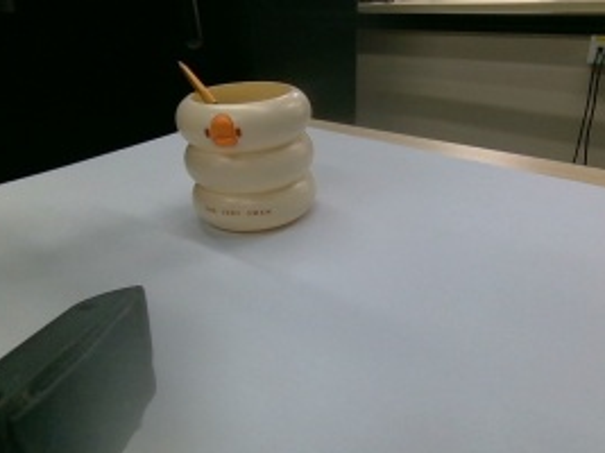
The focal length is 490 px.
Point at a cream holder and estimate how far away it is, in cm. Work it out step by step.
Location: (243, 132)
Opposite edges: (186, 160), (311, 152)
Span in the image = √((311 − 186)² + (160 − 152)²) = 125 px
Real span ≈ 9.5 cm
Depth = focal length × real span ÷ span in the image = 490 × 9.5 ÷ 125 = 37.2 cm
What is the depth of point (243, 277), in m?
0.337
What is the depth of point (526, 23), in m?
1.090
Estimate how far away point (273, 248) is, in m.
0.370
